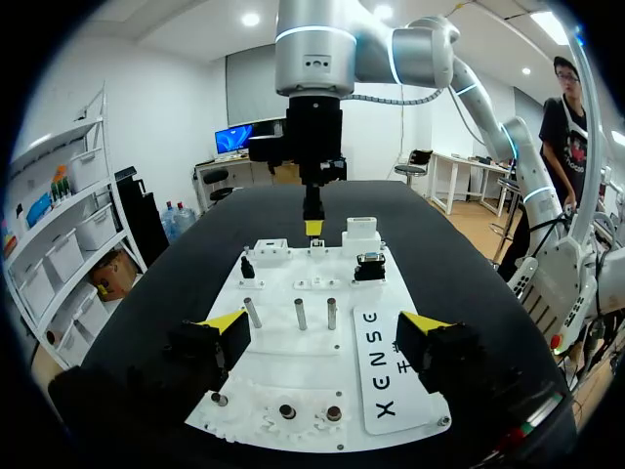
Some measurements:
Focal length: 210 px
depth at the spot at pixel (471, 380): 0.04 m
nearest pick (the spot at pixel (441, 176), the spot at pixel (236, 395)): the spot at pixel (236, 395)
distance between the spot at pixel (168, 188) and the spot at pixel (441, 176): 3.69 m
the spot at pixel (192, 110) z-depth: 1.99 m
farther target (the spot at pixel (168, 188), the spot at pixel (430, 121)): the spot at pixel (430, 121)
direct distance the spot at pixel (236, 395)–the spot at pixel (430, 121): 3.16 m
